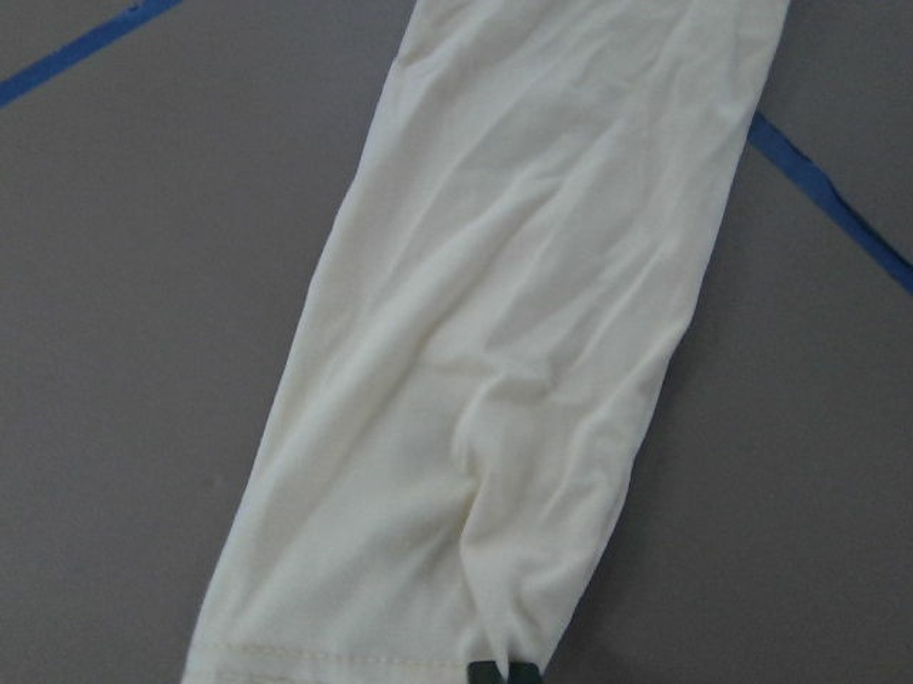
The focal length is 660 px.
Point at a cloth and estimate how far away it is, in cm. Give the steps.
Position in the image: (502, 295)
Edge pixels: (311, 282), (655, 398)
Apparent size = √((655 - 311)² + (398 - 282)²) = 363 px
Real size ≈ 10.3 cm
Distance from the camera = focal length × real size / apparent size = 660 × 10.3 / 363 = 18.7 cm
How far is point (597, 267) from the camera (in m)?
0.19
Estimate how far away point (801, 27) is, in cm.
22.2
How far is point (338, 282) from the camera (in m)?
0.19
